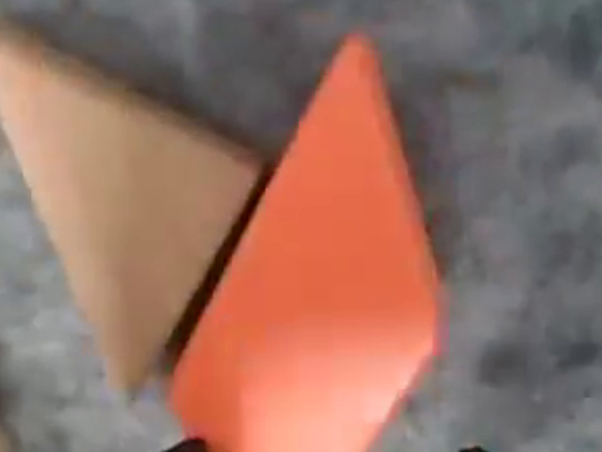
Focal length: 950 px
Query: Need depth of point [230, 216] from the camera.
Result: 102 millimeters
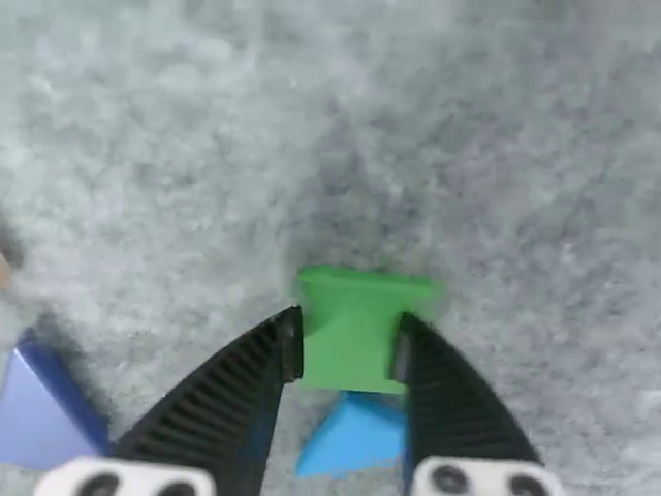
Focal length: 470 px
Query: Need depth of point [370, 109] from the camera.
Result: 100 millimeters
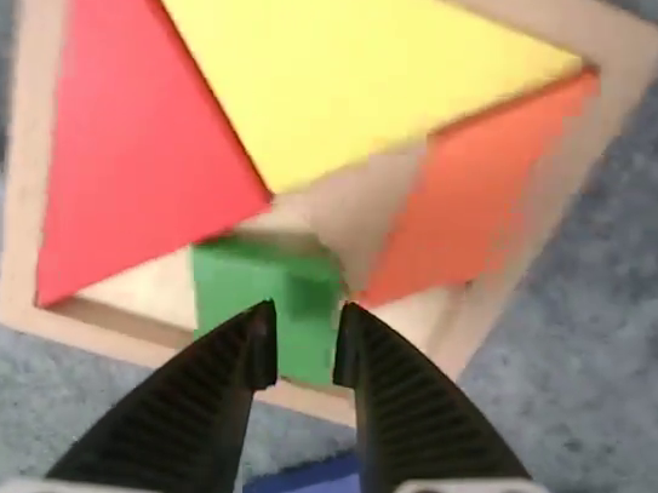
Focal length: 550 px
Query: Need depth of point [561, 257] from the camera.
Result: 144 millimeters
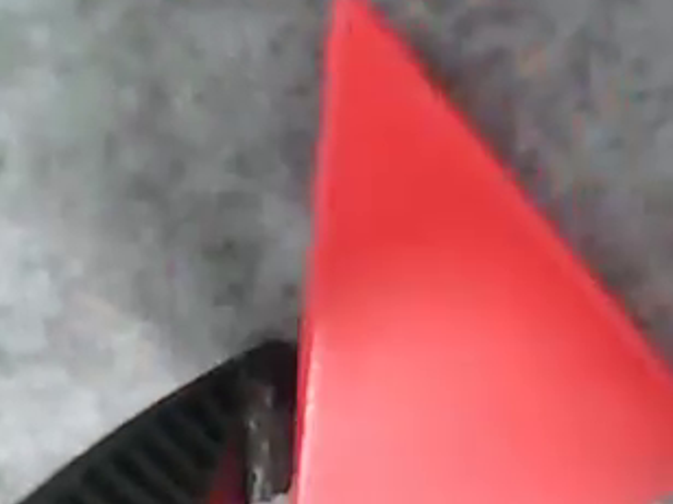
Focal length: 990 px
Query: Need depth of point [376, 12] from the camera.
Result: 95 millimeters
